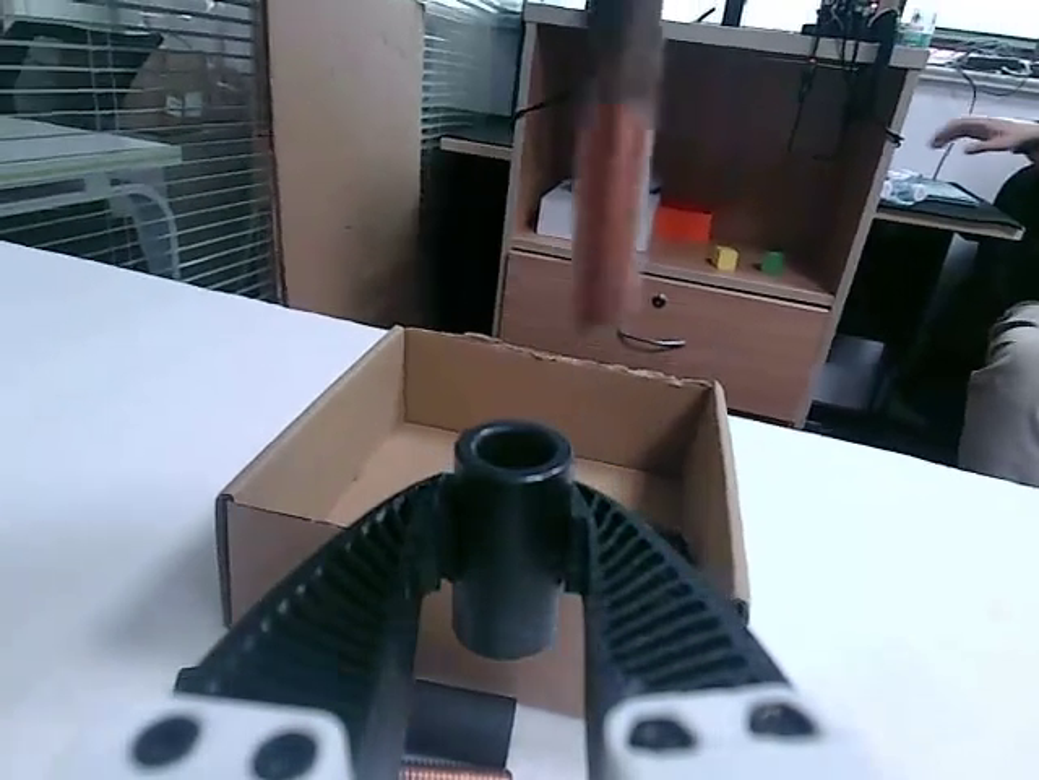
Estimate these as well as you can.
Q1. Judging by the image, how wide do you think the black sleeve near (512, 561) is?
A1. 0.019 m.

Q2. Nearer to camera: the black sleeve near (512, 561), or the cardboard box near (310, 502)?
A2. The black sleeve.

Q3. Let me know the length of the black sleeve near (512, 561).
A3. 0.043 m.

